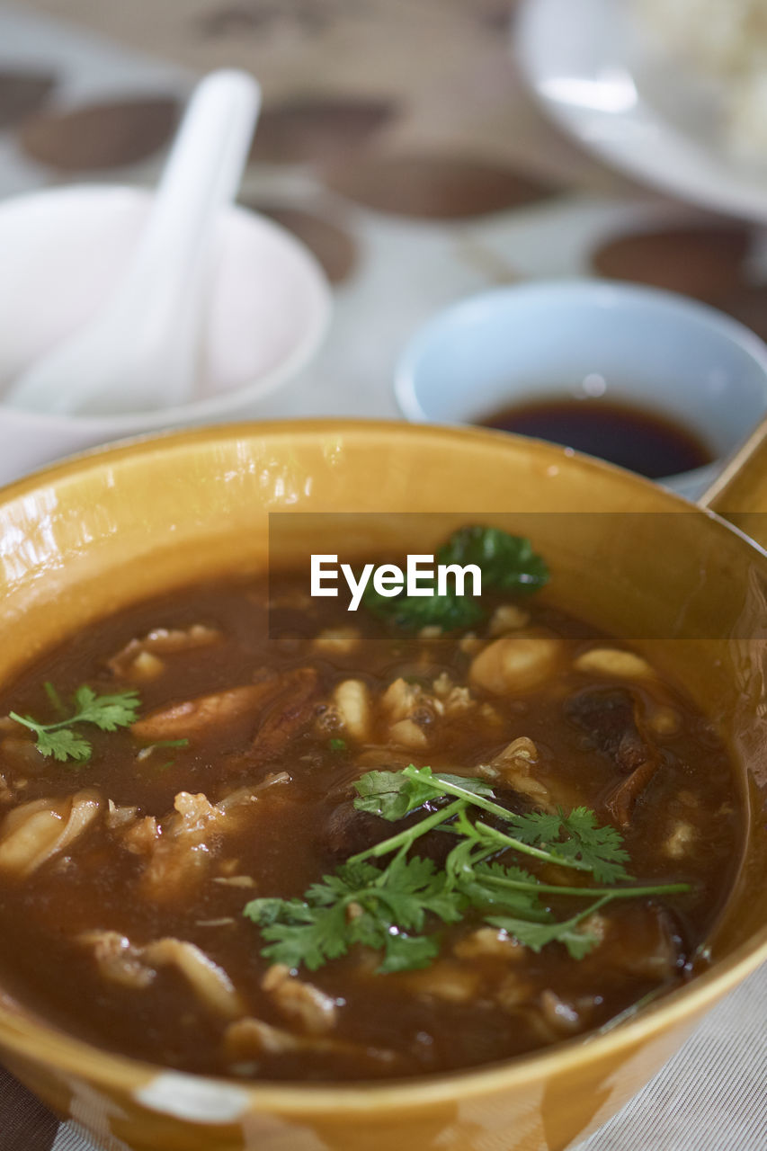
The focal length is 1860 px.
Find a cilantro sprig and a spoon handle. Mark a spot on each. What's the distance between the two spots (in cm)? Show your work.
Cilantro sprig: at (455, 885), depth ~ 34.8 cm
Spoon handle: at (188, 221), depth ~ 53.1 cm
Difference across the image ~ 17.4 cm
Depth difference = 53.1 - 34.8 = 18.3 cm
Distance = sqrt(difference across the image**2 + depth difference**2) = sqrt(17.4**2 + 18.3**2) = 25.3 cm
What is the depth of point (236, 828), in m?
0.362
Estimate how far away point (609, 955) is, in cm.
34.1
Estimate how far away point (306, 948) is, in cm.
33.9
